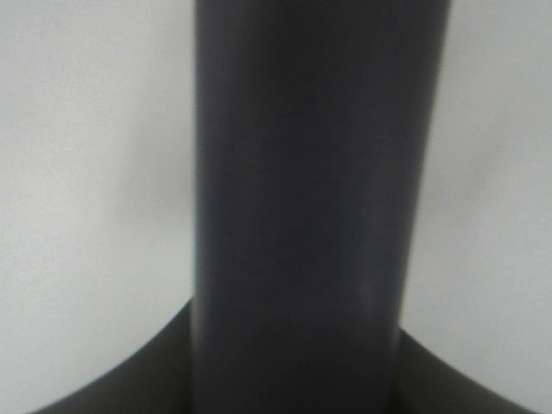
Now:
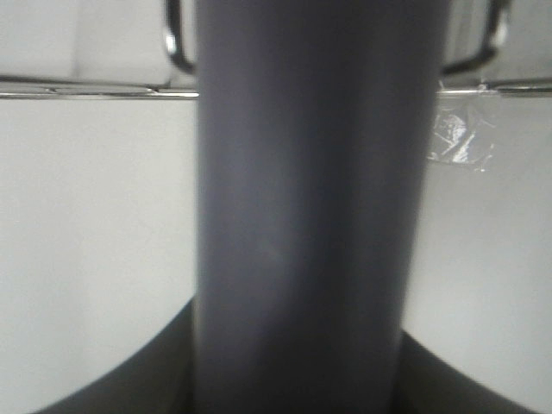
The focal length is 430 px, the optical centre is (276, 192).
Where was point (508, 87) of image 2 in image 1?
out of view
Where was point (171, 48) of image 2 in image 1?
out of view
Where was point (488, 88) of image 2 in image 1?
out of view
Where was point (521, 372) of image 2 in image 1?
out of view
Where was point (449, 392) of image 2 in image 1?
on the gripper
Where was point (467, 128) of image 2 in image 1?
out of view
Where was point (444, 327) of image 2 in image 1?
out of view
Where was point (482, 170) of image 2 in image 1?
out of view
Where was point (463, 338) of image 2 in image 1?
out of view
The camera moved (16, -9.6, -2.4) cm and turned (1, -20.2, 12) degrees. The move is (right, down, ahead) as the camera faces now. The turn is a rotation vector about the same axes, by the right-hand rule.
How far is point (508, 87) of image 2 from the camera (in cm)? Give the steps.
In image 1: out of view, so can't triangulate
Depth ≈ 15.4 cm
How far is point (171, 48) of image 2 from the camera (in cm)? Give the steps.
In image 1: out of view, so can't triangulate
Depth ≈ 16.5 cm
